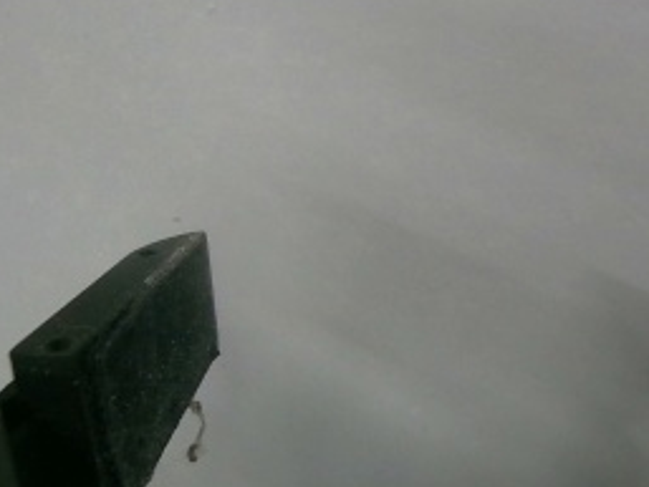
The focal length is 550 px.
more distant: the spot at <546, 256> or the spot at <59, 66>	the spot at <59, 66>
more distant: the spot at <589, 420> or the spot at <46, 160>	the spot at <46, 160>
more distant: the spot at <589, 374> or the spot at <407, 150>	the spot at <407, 150>
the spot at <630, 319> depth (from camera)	10.3 centimeters
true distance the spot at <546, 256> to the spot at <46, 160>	12.7 centimeters
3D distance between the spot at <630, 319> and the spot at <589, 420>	2.2 centimeters
